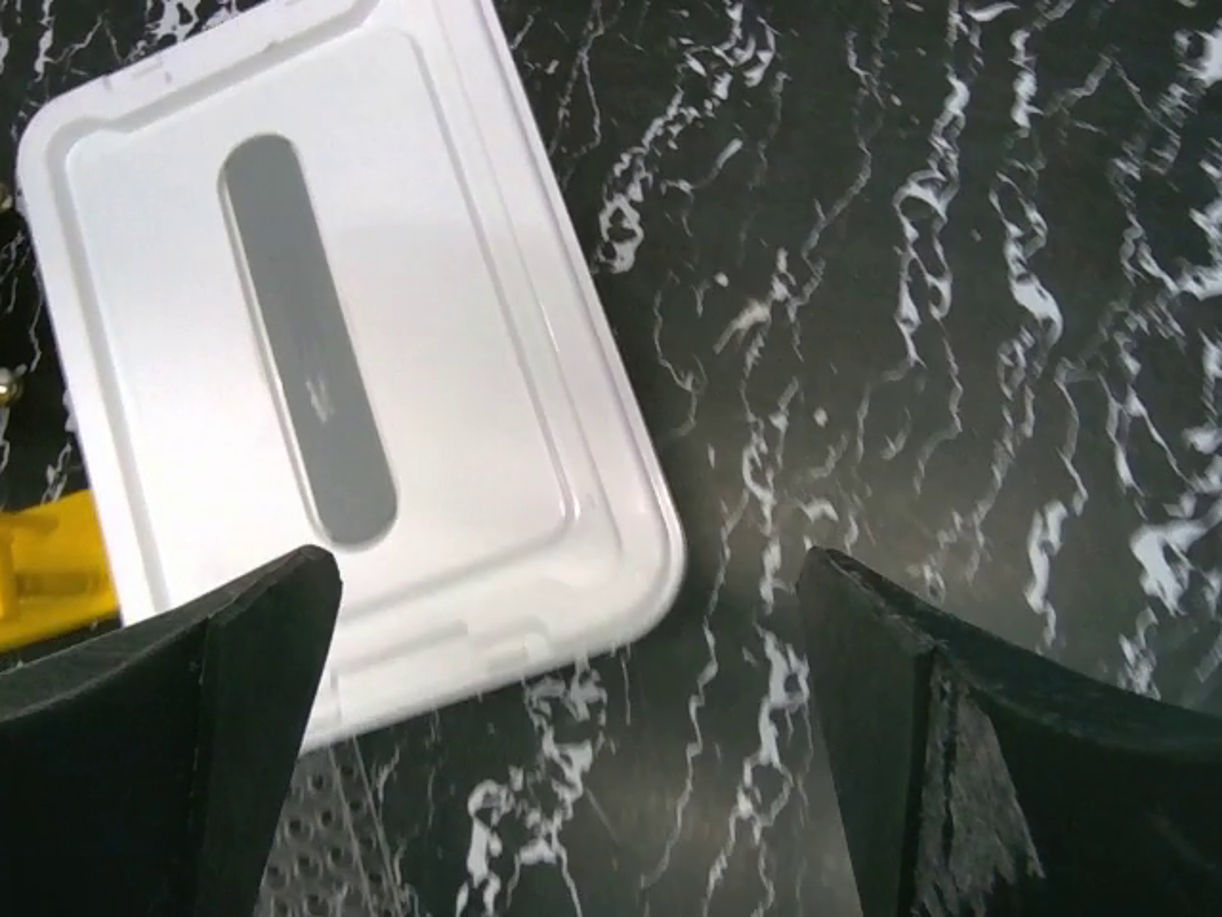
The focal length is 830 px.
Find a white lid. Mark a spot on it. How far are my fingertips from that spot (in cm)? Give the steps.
Where the fingertips would meet: pixel (562, 565), depth ≈ 14.9 cm
White lid: pixel (298, 170), depth ≈ 32.1 cm
Ahead = object depth − fingertip depth = 32.1 − 14.9 = 17.2 cm
Right of the fingertips ≈ -11.2 cm
Down from the fingertips ≈ -13.3 cm
Straight-line distance = √(ahead² + right² + down²) = √(17.2² + (-11.2)² + (-13.3)²) = 24.5 cm
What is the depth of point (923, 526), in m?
0.41
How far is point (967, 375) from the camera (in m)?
0.42
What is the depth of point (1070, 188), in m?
0.42
